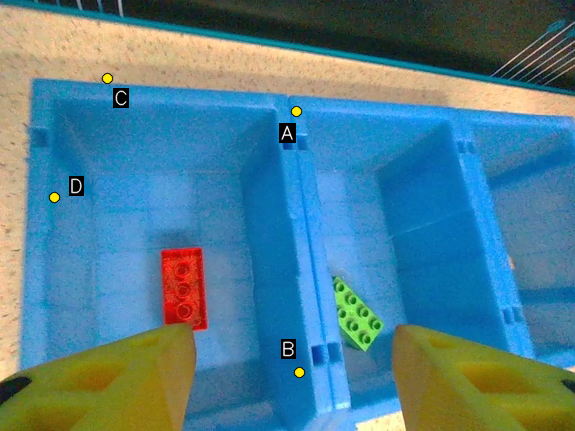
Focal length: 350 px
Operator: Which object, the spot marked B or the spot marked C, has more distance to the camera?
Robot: The spot marked C.
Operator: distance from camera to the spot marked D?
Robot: 7.4 in.
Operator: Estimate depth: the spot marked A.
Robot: 9.6 in.
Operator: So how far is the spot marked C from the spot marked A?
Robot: 7.8 in.
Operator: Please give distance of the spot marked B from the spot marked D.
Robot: 6.8 in.
